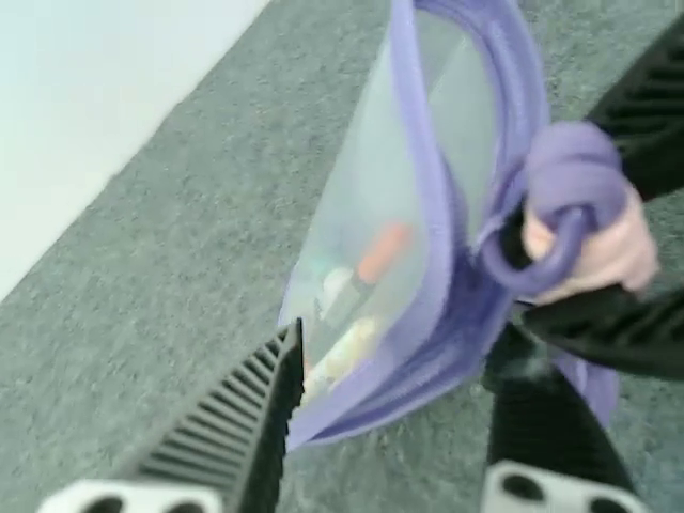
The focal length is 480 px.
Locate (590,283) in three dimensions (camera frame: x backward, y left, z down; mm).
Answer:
(-77, -40, 4)

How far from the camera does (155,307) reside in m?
0.370

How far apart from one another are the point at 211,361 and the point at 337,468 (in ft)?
0.381

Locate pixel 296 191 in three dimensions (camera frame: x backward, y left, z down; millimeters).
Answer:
(-387, 35, -53)

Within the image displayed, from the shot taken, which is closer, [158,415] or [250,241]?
[158,415]

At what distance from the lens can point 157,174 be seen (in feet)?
1.533

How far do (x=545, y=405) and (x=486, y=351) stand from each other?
25mm

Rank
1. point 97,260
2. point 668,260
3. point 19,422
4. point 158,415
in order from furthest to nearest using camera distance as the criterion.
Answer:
point 97,260 > point 19,422 > point 158,415 > point 668,260

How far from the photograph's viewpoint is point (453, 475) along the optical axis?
0.237 meters

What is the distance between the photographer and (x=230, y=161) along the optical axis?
17.28 inches

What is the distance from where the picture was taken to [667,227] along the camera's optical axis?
10.57 inches

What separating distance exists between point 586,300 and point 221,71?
0.535m

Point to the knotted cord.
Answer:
(572,176)

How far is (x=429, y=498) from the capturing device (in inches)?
9.24

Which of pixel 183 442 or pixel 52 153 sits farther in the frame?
pixel 52 153

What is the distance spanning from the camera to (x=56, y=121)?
43.8 centimetres

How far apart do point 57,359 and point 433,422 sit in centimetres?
29.4

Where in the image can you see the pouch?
[406, 245]

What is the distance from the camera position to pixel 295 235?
1.184ft
